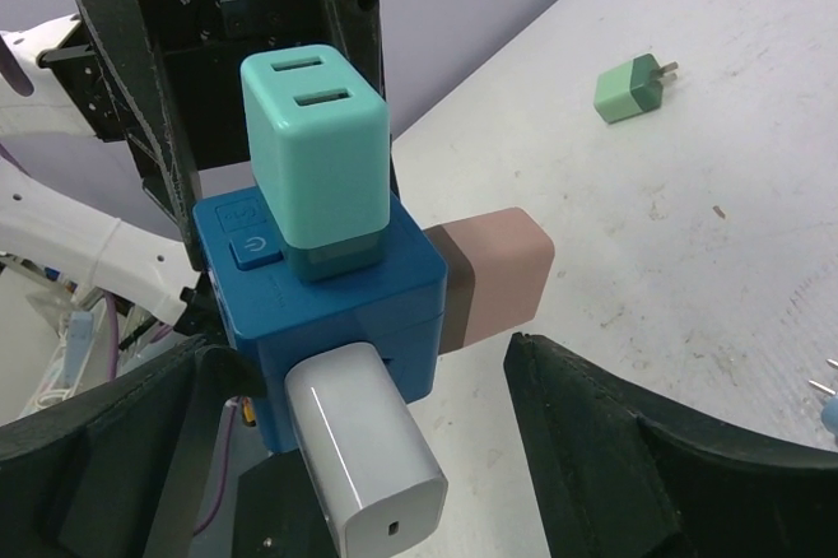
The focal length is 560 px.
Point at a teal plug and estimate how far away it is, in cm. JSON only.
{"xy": [316, 110], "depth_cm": 11.4}
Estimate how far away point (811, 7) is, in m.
0.383
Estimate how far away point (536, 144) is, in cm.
51.9
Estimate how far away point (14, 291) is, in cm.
265.2
